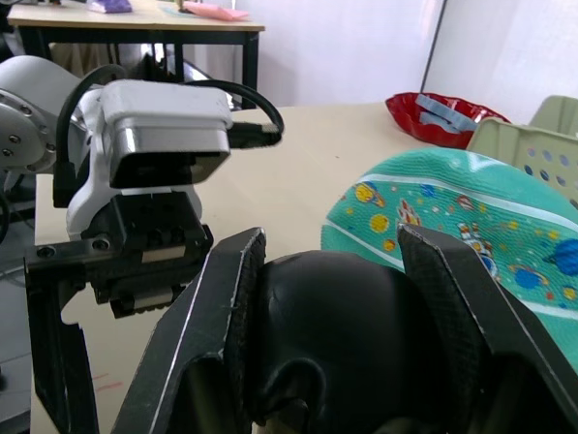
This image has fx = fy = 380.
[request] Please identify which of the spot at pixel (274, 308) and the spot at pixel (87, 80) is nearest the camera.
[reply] spot at pixel (274, 308)
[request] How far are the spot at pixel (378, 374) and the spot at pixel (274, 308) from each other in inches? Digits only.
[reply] 0.8
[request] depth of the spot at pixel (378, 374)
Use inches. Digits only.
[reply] 2.5
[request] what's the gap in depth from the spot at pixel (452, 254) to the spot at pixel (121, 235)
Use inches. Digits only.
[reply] 3.7
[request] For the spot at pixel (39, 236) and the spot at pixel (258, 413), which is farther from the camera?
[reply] spot at pixel (39, 236)
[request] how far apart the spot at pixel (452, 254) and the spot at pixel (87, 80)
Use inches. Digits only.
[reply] 7.9
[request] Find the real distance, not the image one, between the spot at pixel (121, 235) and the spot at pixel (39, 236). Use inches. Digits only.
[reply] 11.0
